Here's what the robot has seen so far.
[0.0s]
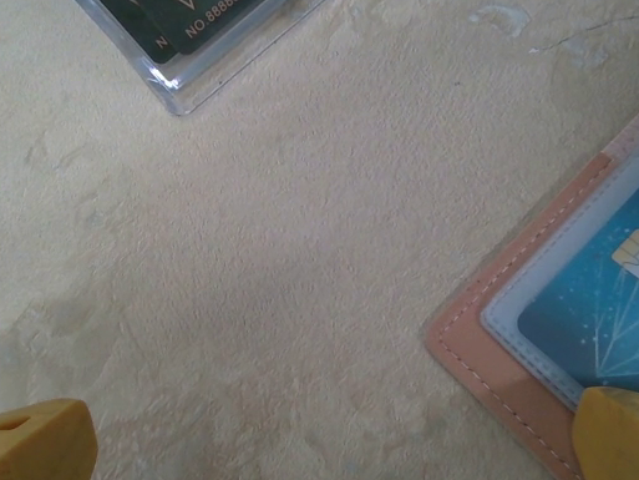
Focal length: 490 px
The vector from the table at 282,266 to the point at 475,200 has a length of 50 millimetres.
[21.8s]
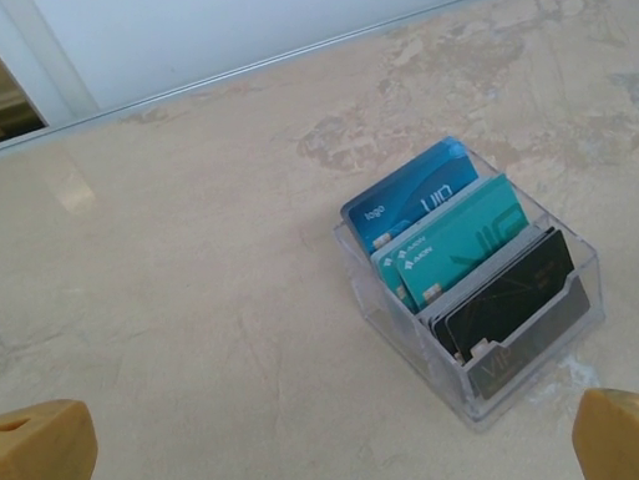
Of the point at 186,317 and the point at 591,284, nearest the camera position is the point at 591,284.
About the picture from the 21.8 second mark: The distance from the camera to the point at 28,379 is 318 millimetres.
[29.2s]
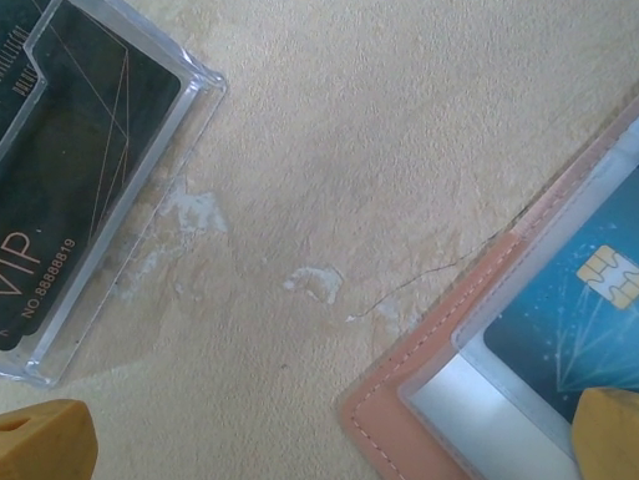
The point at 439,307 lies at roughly 113 millimetres from the camera.
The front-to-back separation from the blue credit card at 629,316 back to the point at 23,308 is 42 millimetres.
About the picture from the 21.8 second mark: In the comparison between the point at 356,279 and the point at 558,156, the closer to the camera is the point at 356,279.
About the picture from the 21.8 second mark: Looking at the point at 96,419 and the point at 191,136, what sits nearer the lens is the point at 96,419.
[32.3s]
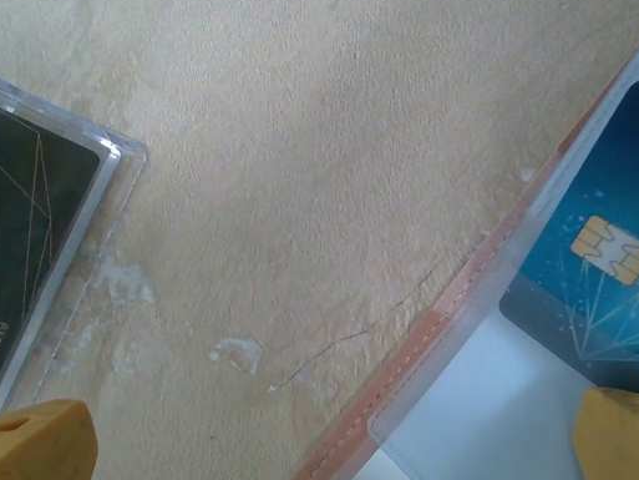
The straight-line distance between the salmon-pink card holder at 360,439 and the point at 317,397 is 14 millimetres.
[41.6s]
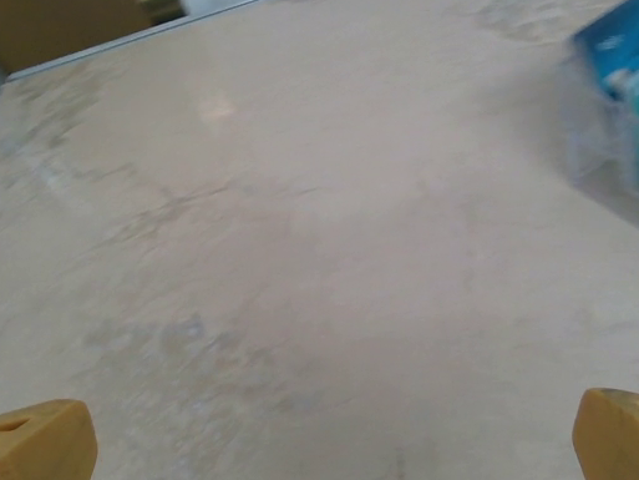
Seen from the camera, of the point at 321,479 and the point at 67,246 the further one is the point at 67,246.
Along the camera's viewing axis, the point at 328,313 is 253 millimetres out.
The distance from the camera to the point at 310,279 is 268 millimetres.
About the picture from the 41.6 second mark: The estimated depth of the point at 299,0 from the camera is 462 millimetres.
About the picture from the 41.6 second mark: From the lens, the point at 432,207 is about 277 millimetres away.
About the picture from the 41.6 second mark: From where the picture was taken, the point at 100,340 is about 278 millimetres away.
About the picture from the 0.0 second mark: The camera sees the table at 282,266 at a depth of 123 millimetres.
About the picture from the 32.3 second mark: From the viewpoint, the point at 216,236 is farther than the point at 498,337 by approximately 37 millimetres.
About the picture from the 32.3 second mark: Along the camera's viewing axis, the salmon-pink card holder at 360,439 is 111 millimetres out.
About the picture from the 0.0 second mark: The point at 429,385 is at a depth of 107 millimetres.
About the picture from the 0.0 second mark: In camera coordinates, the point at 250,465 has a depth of 111 millimetres.
